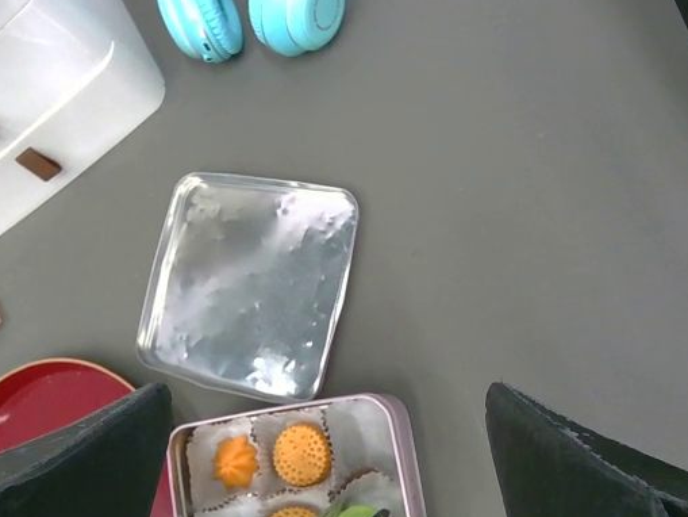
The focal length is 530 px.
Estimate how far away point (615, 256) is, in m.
0.38
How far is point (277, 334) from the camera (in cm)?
45.4
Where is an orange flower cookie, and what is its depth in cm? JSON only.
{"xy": [303, 454], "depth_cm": 41.6}
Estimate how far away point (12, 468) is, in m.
0.09
